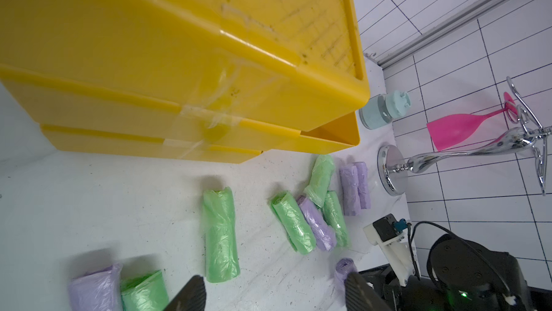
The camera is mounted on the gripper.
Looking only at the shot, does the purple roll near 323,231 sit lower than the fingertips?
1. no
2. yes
1

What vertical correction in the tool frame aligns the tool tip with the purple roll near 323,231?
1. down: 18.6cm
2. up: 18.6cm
1

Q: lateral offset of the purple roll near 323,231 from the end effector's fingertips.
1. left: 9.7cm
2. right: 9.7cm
2

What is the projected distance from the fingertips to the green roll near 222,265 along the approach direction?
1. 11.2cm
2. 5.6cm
1

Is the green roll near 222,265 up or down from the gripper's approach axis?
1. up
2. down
2

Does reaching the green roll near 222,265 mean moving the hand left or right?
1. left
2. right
1

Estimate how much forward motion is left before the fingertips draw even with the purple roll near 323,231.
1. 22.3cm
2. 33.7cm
1

